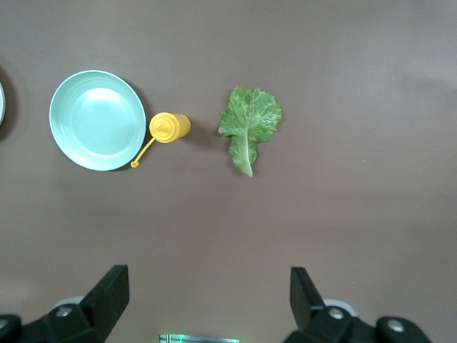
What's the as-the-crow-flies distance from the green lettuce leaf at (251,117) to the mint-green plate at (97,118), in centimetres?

32.0 centimetres

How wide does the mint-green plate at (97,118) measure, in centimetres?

19.6 centimetres

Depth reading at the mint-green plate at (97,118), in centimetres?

57.3 centimetres

